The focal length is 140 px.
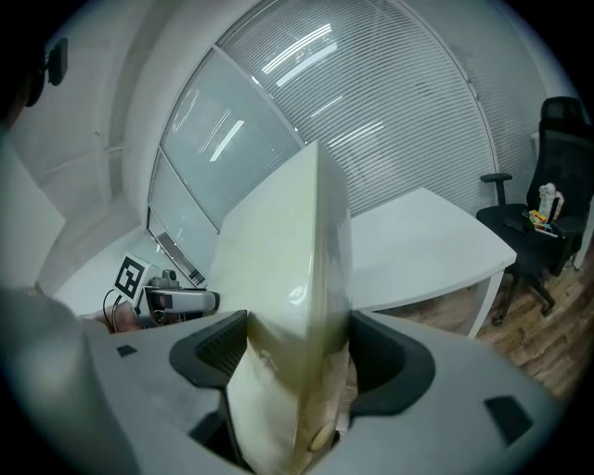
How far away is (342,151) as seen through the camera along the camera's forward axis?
65.6cm

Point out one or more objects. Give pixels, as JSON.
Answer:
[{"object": "folder", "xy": [289, 307]}]

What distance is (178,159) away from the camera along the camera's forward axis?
93.5 centimetres

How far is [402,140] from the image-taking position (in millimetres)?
524

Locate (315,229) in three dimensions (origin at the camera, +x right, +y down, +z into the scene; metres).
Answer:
(0.011, -0.007, 0.090)

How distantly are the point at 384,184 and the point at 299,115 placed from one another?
597 mm

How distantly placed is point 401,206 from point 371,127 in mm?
425

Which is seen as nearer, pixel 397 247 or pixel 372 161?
pixel 397 247

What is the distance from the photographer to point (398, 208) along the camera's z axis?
547 mm

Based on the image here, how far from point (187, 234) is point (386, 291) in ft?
6.437

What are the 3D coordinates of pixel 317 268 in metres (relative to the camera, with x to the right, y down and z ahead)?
(0.012, 0.017, 0.082)

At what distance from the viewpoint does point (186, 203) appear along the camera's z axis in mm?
1185

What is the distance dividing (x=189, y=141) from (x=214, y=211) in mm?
629

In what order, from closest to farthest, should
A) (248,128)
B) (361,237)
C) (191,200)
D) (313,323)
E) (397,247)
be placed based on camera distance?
(313,323) < (397,247) < (361,237) < (248,128) < (191,200)

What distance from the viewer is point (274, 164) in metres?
0.784

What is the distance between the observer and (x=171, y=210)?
1329 mm

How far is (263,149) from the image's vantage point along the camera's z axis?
750 millimetres

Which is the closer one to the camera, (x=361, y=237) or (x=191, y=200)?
(x=361, y=237)
